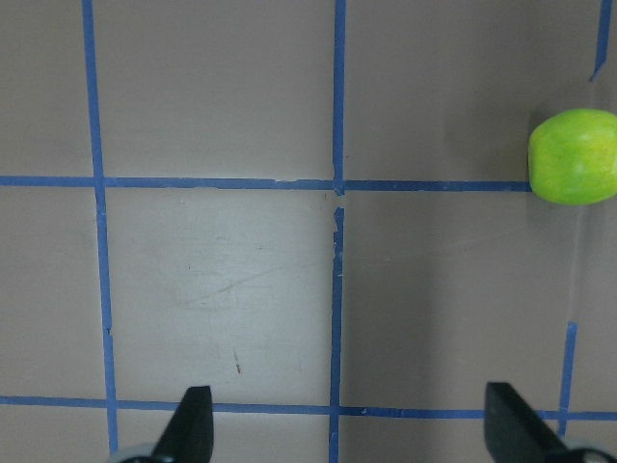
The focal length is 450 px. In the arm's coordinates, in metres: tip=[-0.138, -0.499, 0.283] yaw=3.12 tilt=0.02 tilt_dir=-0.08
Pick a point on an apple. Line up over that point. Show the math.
Apple: pixel (573, 145)
Where the gripper would land: (332, 257)
Offset right in the picture: about 0.199 m
Offset up in the picture: about 0.102 m
Picture right, in the arm's axes = (cos(yaw), sin(yaw)) = (cos(3.12), sin(3.12)) = (-1.000, 0.022)
Picture up, in the arm's axes = (-sin(yaw), cos(yaw)) = (-0.022, -1.000)
Move = offset right * picture right + offset up * picture up = 0.199 * (-1.000, 0.022) + 0.102 * (-0.022, -1.000) = (-0.201, -0.098) m
New position = tip + move = (-0.138, -0.499) + (-0.201, -0.098) = (-0.339, -0.597) m
Distance to move = sqrt((-0.201)^2 + (-0.098)^2) = 0.224 m
Lined up to begin with (within 0.02 m)? 0.224 >= 0.02, so no
